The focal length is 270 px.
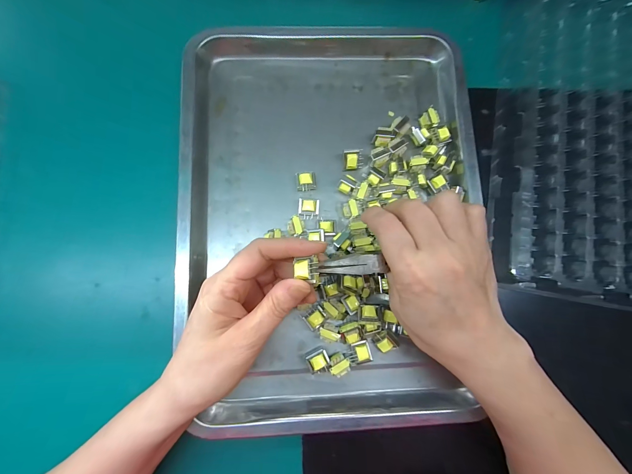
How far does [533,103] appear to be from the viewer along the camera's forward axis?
286mm

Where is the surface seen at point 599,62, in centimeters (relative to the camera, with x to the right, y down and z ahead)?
(31.3, -19.3, 29.8)

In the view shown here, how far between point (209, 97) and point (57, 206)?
20.9cm

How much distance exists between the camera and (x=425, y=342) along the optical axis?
189 millimetres

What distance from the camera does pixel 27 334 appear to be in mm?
276

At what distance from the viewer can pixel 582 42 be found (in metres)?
0.296

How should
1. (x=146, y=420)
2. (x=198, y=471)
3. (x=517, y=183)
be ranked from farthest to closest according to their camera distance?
(x=517, y=183)
(x=198, y=471)
(x=146, y=420)

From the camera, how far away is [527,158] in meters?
0.277

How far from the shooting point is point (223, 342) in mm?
165

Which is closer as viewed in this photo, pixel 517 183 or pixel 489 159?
pixel 517 183

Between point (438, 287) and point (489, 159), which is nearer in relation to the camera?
point (438, 287)

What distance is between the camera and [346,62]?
29.9cm

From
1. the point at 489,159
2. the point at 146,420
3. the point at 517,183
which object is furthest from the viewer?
the point at 489,159

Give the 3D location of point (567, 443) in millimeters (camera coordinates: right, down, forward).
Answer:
(172, 141, 185)

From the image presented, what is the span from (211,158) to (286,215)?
0.096m

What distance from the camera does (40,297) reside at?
28.4cm

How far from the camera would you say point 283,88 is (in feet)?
0.964

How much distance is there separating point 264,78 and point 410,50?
163 millimetres

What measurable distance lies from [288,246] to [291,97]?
0.195 meters

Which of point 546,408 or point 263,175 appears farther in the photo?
point 263,175

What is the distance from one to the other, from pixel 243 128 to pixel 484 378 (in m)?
0.304

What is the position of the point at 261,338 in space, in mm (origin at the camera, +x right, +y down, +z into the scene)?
(-35, 65, 172)

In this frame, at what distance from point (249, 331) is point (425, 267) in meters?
0.118
